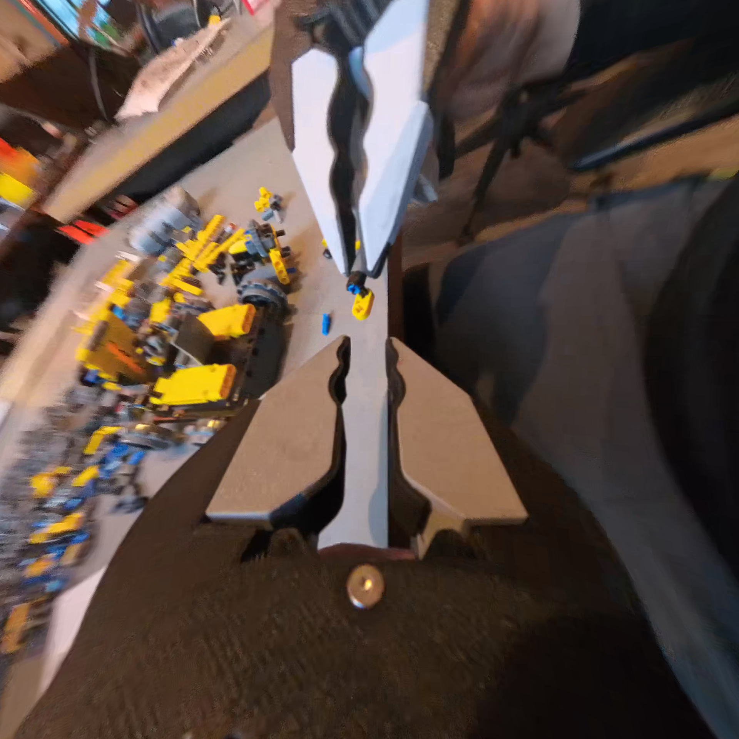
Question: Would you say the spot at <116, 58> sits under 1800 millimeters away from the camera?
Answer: yes

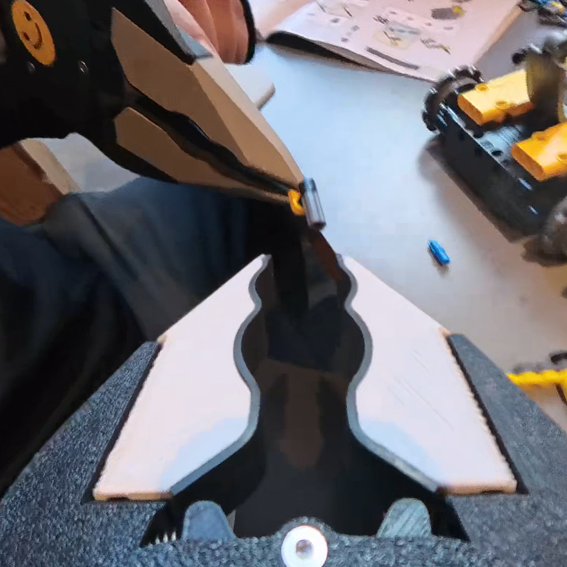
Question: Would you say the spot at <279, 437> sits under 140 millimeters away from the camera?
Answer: no

